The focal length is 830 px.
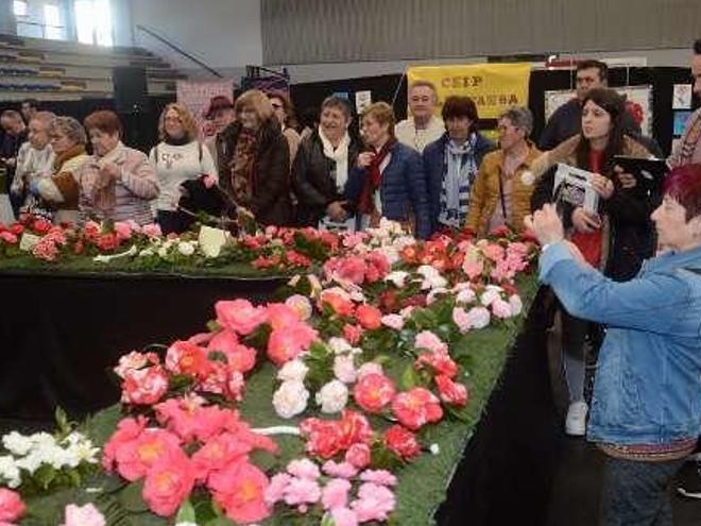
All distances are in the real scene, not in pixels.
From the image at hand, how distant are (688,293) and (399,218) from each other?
2597 mm

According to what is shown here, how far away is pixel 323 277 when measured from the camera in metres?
2.50

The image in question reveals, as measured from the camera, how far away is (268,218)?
14.3ft

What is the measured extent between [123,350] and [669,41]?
13291 mm

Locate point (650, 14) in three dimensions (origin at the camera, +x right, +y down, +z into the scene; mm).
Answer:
(5264, -4363, 14243)

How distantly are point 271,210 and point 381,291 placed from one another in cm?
213

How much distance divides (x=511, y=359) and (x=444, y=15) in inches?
569

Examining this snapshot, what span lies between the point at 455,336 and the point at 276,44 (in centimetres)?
1564

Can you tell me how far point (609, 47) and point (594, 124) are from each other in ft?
41.9

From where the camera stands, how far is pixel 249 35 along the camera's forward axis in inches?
668

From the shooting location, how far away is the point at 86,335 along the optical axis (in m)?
3.38

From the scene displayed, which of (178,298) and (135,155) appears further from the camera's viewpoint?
(135,155)

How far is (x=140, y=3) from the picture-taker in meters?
17.7

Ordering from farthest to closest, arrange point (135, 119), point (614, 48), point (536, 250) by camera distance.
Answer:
point (614, 48) > point (135, 119) > point (536, 250)

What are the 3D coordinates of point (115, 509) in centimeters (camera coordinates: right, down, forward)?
(-33, 35, 119)

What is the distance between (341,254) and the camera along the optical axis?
306cm

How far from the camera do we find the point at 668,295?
162 centimetres

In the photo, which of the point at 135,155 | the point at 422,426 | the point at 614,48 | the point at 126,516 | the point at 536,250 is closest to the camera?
the point at 126,516

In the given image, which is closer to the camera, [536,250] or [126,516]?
[126,516]

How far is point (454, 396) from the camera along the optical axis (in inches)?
58.3

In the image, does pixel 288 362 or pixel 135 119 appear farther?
pixel 135 119

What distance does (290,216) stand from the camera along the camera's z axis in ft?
14.6

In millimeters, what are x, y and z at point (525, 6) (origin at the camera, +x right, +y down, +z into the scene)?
(3207, -4699, 15009)
